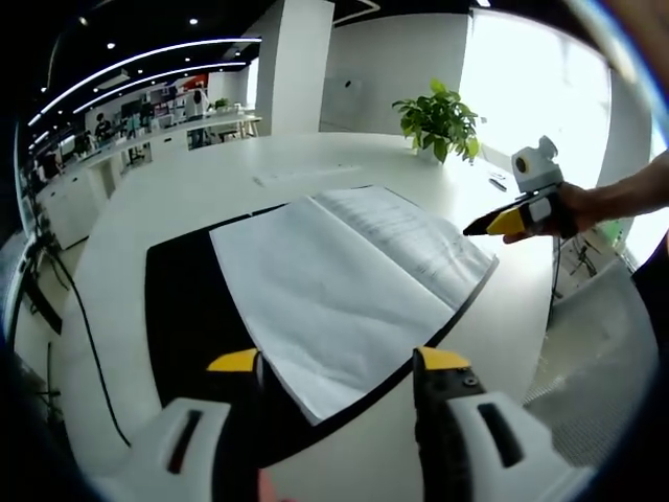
Distance, the leafy plant near (439, 119) to the surface at (410, 153), in mm? -> 245 millimeters
How far into the scene is the folder near (189, 304), counting from the camera, in mm? -> 192 millimeters
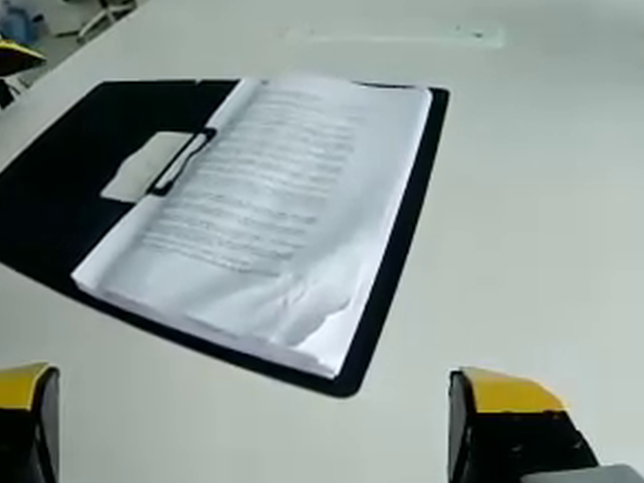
Distance, the surface at (16, 29) to the folder near (49, 198), in mm? -> 3831 millimeters
How far into the scene is the folder near (49, 198), counting from the camera, in mm? -> 414 millimeters
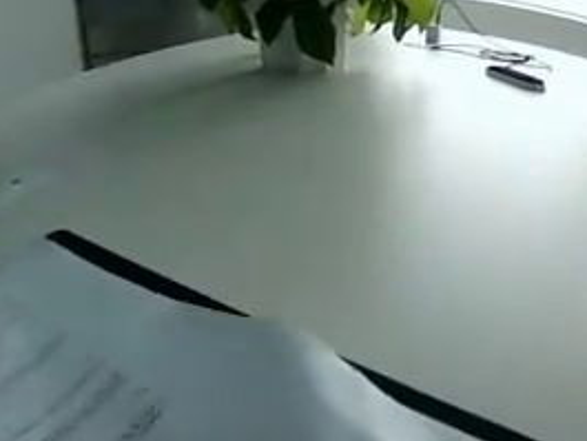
Distance, the surface at (9, 21) to the surface at (581, 227), in mm? -> 2797 millimeters
How far into the scene is the surface at (468, 353), counting from the camera, in mm? -> 175 millimeters
